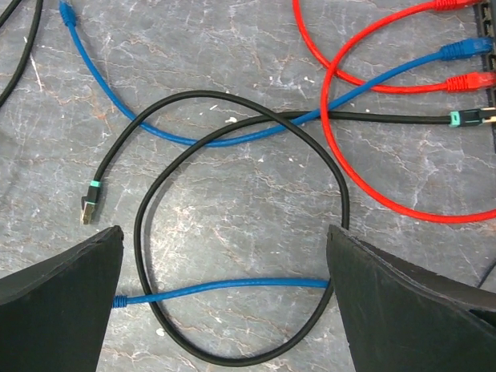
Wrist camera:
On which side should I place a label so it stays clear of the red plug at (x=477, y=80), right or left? Left
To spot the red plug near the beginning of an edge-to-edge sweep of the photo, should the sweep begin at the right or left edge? Right
